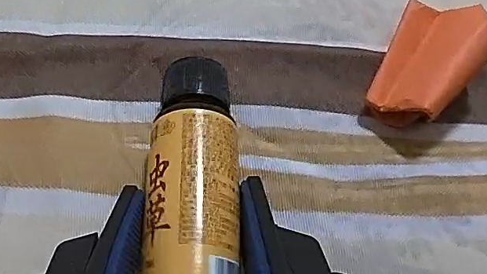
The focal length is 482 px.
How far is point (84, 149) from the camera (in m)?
0.14
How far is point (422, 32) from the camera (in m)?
0.15
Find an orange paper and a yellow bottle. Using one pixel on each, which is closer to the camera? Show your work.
Orange paper: pixel (431, 58), depth ≈ 14.3 cm
Yellow bottle: pixel (192, 204), depth ≈ 10.6 cm
Depths: 10.6 < 14.3
Closer to the camera: yellow bottle
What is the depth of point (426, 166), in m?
0.14
